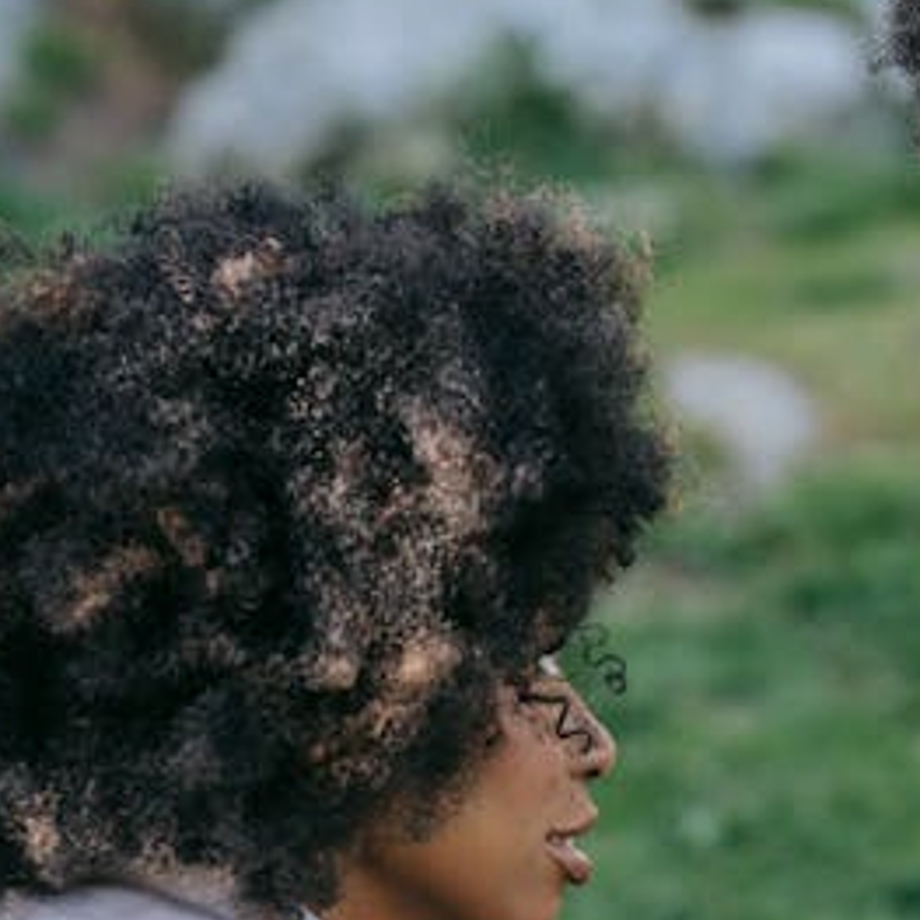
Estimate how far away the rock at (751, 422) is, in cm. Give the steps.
Edge pixels: (671, 422), (818, 422)
Real size ≈ 20.8 cm
Size in the image = 818 − 671 = 147 px
Focal length ≈ 4460 px
Depth = focal length × real size / size in the image = 4460 × 20.8 / 147 = 631.1 cm
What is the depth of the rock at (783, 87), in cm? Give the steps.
Edge pixels: (651, 114), (877, 57)
Real size ≈ 38.0 cm
Size in the image = √((877 − 651)² + (114 − 57)²) = 233 px
Depth = focal length × real size / size in the image = 4460 × 38.0 / 233 = 727.4 cm
